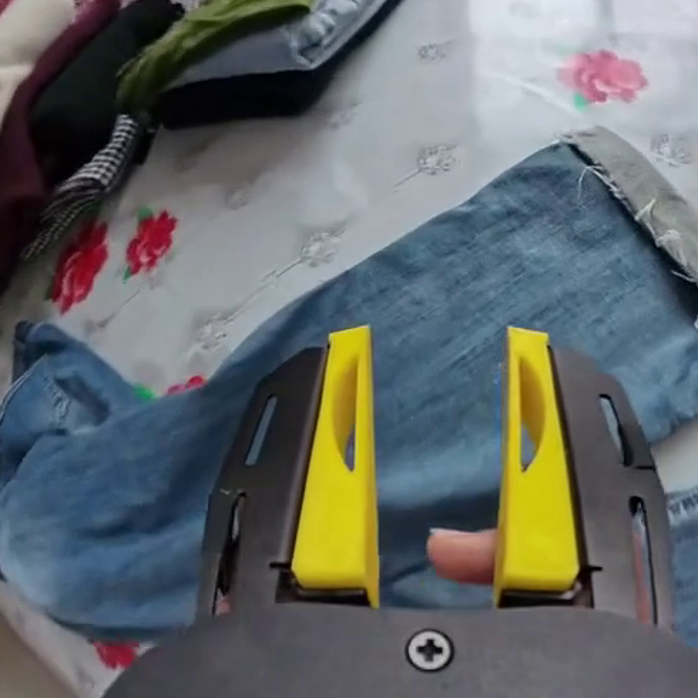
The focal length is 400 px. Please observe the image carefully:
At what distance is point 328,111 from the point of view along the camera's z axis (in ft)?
1.145

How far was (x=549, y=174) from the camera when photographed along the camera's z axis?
23.8 cm

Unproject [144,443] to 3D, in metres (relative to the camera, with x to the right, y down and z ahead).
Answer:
(-0.160, 0.072, 0.290)

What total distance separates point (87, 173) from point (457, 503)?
53.9cm

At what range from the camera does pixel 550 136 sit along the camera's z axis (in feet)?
0.831

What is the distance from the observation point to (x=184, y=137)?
17.37 inches

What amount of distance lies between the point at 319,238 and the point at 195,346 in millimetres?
141

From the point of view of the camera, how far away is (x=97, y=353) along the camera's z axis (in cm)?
40.4

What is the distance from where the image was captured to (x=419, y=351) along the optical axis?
243 mm

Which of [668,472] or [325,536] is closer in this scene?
[325,536]

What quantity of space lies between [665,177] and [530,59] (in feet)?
0.550

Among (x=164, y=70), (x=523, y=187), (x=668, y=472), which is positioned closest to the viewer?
(x=668, y=472)

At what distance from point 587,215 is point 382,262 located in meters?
0.143

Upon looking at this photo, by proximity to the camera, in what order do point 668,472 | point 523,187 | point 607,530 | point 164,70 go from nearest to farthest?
point 607,530, point 668,472, point 523,187, point 164,70

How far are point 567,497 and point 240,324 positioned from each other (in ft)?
0.964

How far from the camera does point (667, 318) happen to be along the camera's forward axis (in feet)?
0.620

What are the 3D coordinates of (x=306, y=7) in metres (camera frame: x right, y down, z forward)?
(-0.047, -0.278, 0.260)

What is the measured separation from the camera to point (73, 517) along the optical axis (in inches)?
11.97

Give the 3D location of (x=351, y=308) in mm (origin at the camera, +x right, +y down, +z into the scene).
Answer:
(1, -27, 263)

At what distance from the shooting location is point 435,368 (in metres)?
0.236

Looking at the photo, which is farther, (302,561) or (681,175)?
(681,175)

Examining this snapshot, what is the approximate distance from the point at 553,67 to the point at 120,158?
0.505m
